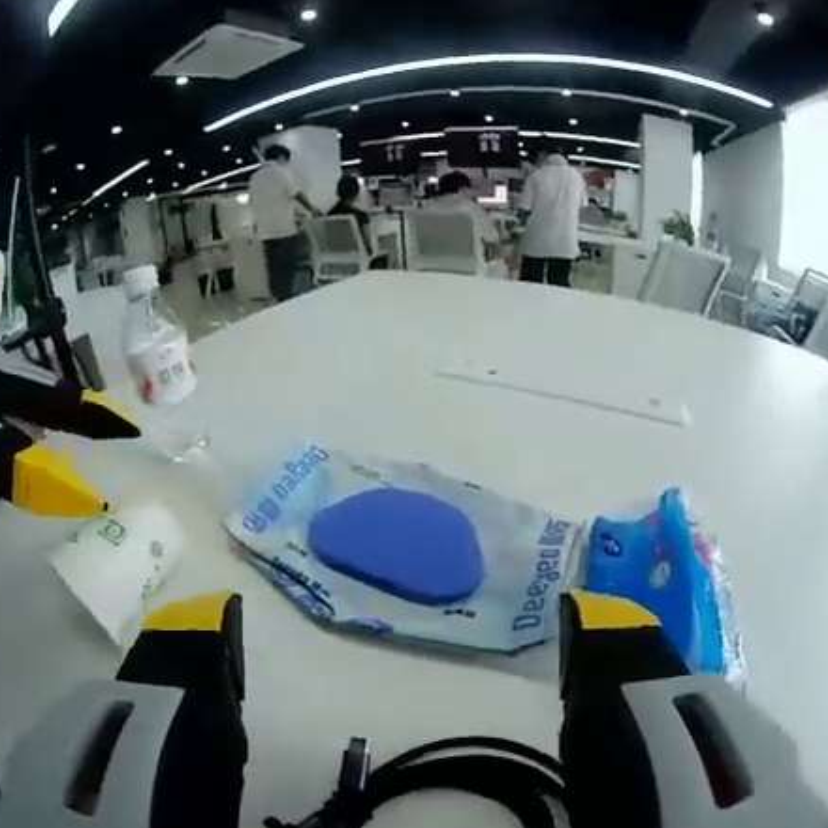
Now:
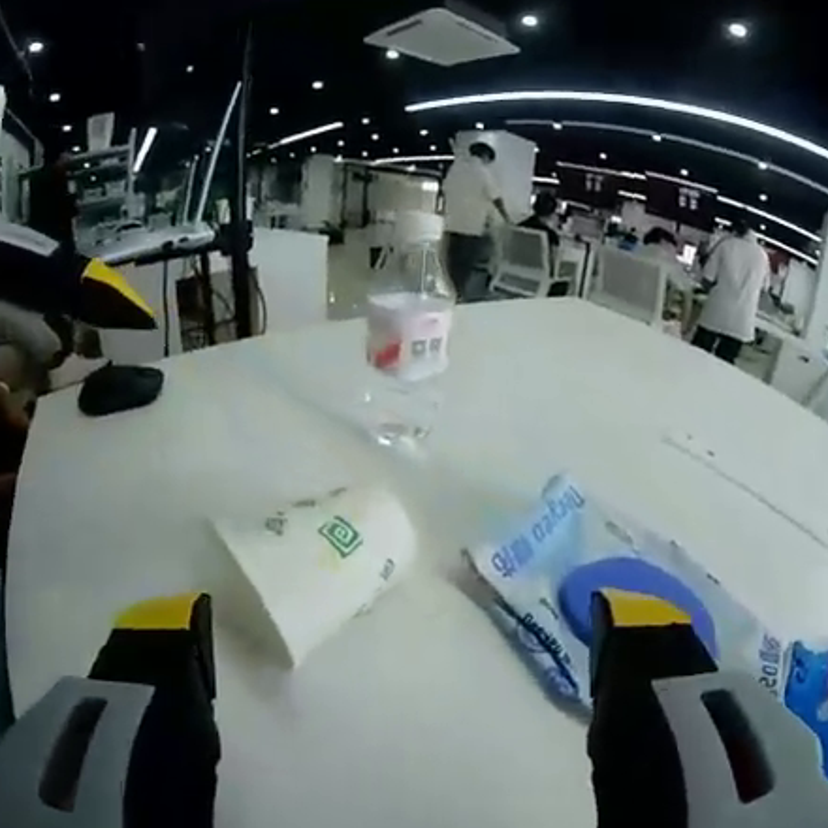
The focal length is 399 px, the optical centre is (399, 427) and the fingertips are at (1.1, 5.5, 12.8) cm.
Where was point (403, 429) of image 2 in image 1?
[189, 443]
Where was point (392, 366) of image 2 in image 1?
[151, 397]
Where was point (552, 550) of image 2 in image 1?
[298, 503]
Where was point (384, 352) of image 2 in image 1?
[144, 389]
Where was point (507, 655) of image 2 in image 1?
[270, 594]
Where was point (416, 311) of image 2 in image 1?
[155, 348]
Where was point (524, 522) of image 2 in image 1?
[266, 486]
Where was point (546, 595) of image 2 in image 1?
[293, 539]
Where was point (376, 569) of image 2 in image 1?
[145, 551]
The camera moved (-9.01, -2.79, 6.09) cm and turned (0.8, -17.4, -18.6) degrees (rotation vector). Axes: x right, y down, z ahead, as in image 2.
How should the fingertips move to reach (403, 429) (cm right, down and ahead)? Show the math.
Same point in image 1: (189, 443)
Lens distortion: too large to triangulate
Depth ≈ 30.8 cm
Right of the camera = (x - centre x) · depth / focal length = (403 - 399) · 30.8 / 399 = 0.3 cm
Down from the camera = (y - centre y) · depth / focal length = (429 - 427) · 30.8 / 399 = 0.2 cm
From the fingertips = (right, down, depth) - fingertips = (0.3, 0.2, 30.8) - (1.1, 5.5, 12.8) = (-0.8, -5.3, 18.0) cm
Would the fingertips close on that exact spot? no
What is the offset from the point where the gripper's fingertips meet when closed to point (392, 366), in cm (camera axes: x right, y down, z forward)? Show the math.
Same point in image 1: (151, 397)
Lens distortion: too large to triangulate
Depth ≈ 27.1 cm
Right of the camera = (x - centre x) · depth / focal length = (392 - 399) · 27.1 / 399 = -0.5 cm
Down from the camera = (y - centre y) · depth / focal length = (366 - 427) · 27.1 / 399 = -4.1 cm
From the fingertips = (right, down, depth) - fingertips = (-0.5, -4.1, 27.1) - (1.1, 5.5, 12.8) = (-1.6, -9.6, 14.3) cm
Would the fingertips close on that exact spot? no
